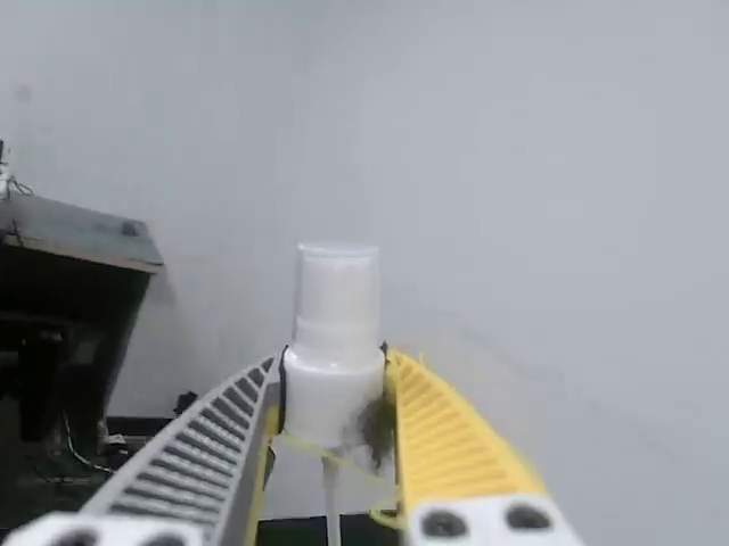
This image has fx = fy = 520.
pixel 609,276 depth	65 cm
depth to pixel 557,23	75 cm
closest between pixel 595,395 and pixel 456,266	pixel 595,395
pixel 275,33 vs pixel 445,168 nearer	pixel 445,168
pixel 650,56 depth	65 cm
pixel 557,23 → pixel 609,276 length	38 cm
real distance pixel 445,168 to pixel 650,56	34 cm
